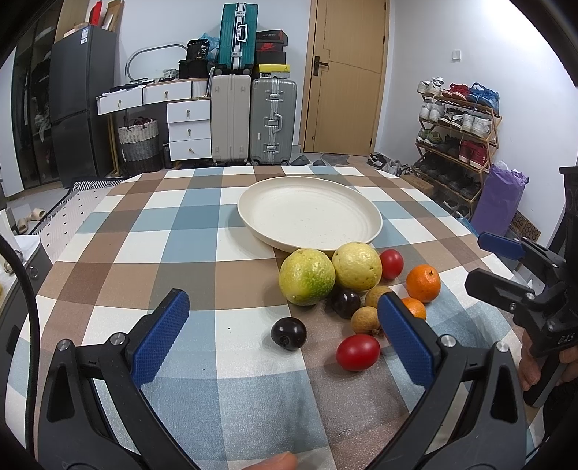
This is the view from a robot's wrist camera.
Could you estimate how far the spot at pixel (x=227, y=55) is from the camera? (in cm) 121.6cm
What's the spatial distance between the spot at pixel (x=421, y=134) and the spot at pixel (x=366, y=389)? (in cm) 186.9cm
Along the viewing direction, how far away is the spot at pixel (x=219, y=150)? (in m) 1.608m
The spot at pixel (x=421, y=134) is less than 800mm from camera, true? no
